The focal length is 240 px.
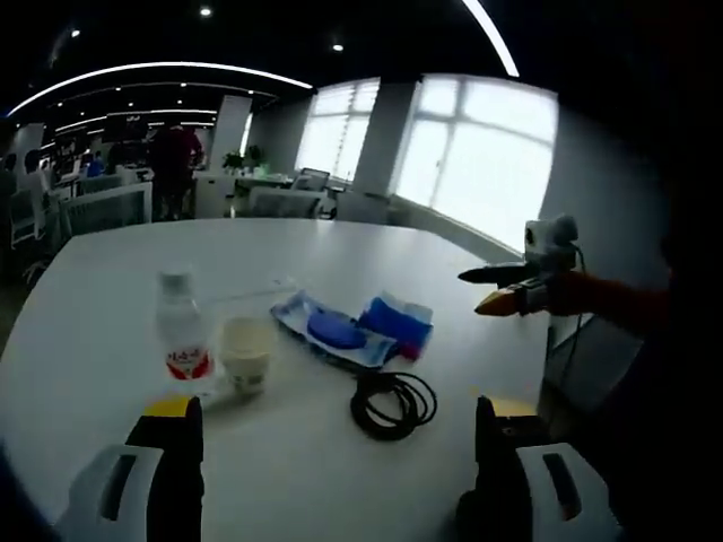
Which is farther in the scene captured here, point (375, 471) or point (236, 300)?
point (236, 300)

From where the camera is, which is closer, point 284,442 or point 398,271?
point 284,442

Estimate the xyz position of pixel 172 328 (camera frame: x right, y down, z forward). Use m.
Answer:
(-0.159, 0.037, 0.169)

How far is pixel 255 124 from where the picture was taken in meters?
5.163

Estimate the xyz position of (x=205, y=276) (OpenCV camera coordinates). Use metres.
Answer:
(-0.344, -0.026, 0.494)

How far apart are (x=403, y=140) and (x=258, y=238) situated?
9.398ft

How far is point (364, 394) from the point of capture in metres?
0.318

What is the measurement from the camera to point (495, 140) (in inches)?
73.08

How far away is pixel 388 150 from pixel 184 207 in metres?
2.733

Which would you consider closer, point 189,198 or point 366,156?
point 189,198

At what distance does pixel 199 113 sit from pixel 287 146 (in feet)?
8.695

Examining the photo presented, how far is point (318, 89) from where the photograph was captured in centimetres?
381.8

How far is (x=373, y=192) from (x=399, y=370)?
3.269m

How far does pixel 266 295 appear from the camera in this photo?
1.604 feet

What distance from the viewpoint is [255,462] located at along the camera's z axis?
19.8 centimetres

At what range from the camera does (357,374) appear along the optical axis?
1.174 feet

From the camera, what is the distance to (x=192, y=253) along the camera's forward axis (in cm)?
57.5
